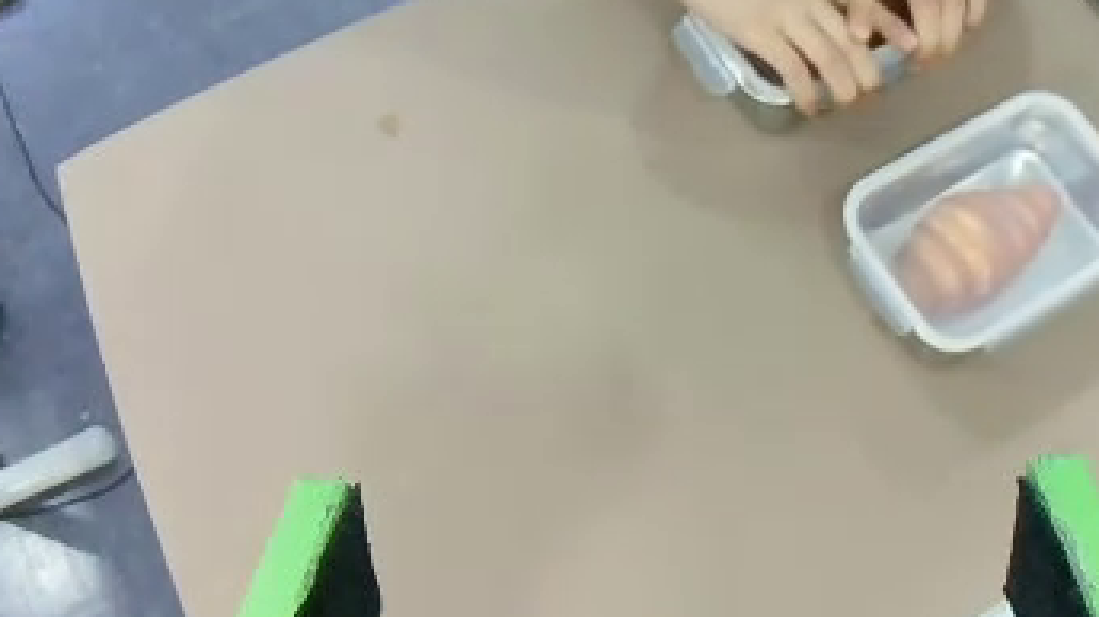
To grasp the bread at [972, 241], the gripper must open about seventy-four millimetres.
